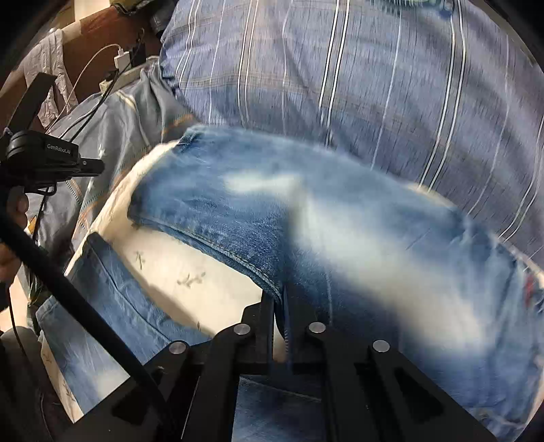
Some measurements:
distance the spot at pixel (346, 78) and the spot at pixel (389, 262)
I need it in millimetres. Answer in JSON.
=> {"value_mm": 207}
closer one? the spot at pixel (233, 86) / the spot at pixel (143, 267)
Answer in JSON.
=> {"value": "spot at pixel (143, 267)"}
What's the as-the-crow-flies distance from the spot at pixel (361, 265) to the spot at pixel (225, 351)? I need it in millimetres. Answer in JSON.
=> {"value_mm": 111}
Is the spot at pixel (389, 262) nearer the camera than the spot at pixel (184, 176), or is it the reverse? Answer in JSON.
=> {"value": "spot at pixel (389, 262)"}
what depth is the spot at pixel (346, 78) at
I need it in millimetres. Answer in JSON.
=> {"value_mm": 184}
What's the distance from my viewpoint to the spot at pixel (361, 265)? I need it in millimetres. Answer in JSON.
=> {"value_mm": 140}
